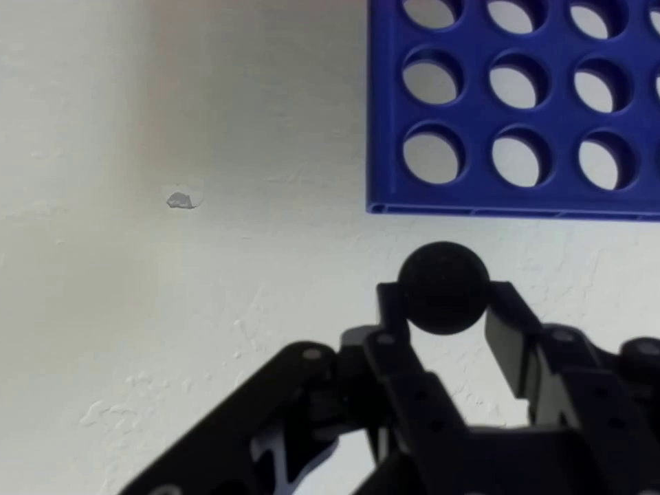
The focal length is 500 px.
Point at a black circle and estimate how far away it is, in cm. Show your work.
Pixel: (443, 273)
Endpoints: (434, 242), (455, 333)
Size in pixels = √((455 − 434)² + (333 − 242)²) = 93 px
Real size ≈ 3.1 cm
Distance from the camera = focal length × real size ÷ size in pixels = 500 × 3.1 ÷ 93 = 16.7 cm
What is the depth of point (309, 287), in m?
0.275
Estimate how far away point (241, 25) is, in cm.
27.9
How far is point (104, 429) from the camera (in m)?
0.236
